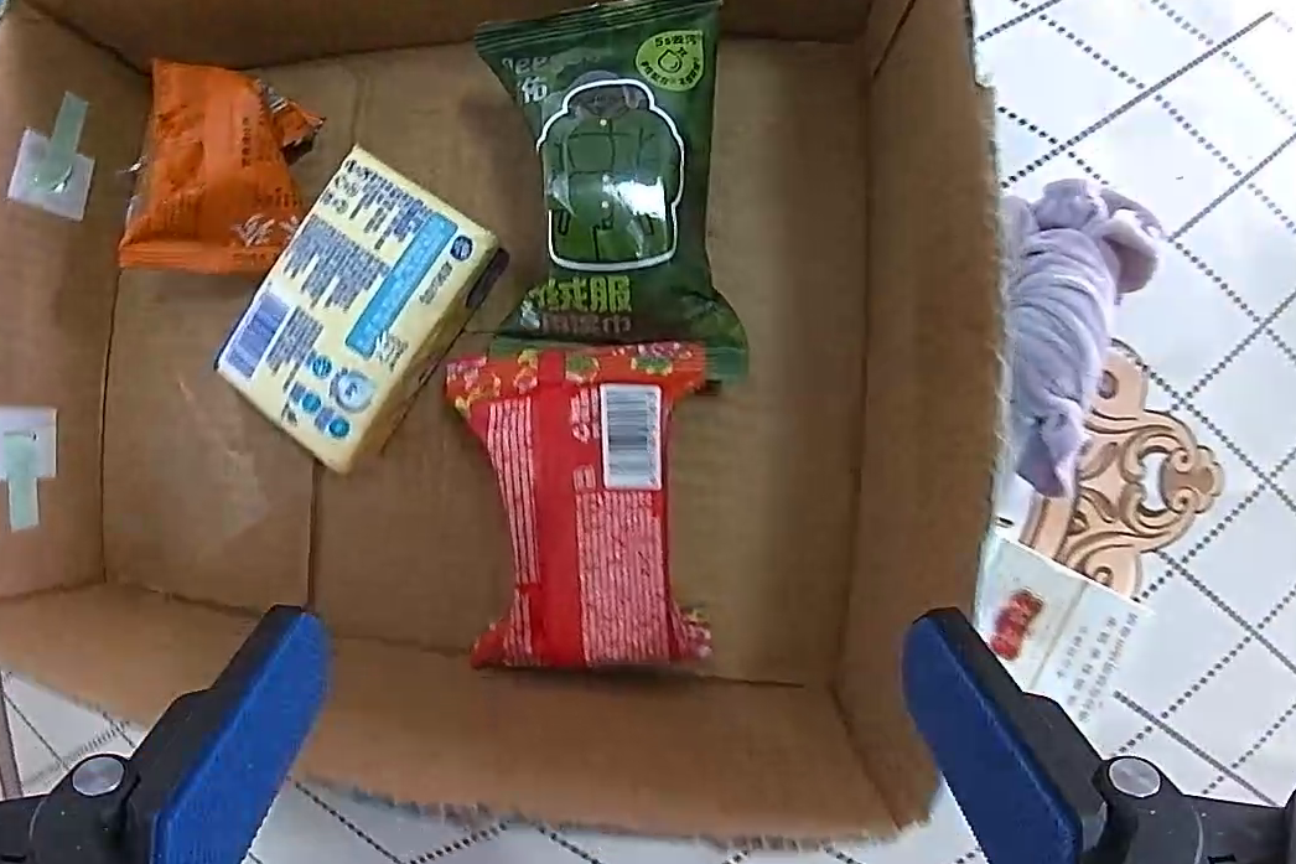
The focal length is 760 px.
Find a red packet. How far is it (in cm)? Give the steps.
Pixel: (589, 505)
Endpoints: (574, 347), (584, 670)
Apparent span = √((584 - 574)² + (670 - 347)²) = 323 px
Physical span ≈ 10.4 cm
Distance from the camera = focal length · physical span / apparent span = 760 · 10.4 / 323 = 24.5 cm
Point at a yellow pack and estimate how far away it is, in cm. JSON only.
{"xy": [358, 305], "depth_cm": 23.6}
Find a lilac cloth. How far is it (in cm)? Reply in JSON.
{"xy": [1071, 305], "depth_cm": 21.8}
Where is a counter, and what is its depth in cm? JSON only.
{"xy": [1238, 155], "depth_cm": 24.9}
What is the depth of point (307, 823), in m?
0.281
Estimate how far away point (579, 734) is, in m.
0.203
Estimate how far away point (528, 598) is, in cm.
23.1
